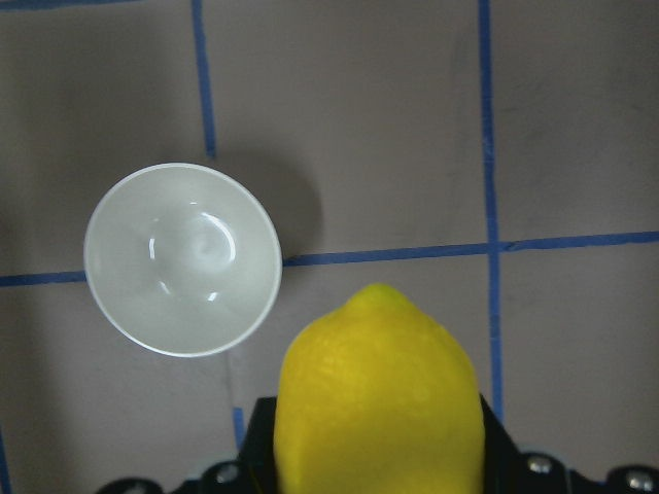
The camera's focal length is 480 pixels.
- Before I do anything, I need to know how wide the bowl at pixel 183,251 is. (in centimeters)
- around 15.2 cm
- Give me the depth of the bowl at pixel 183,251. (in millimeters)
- around 425 mm
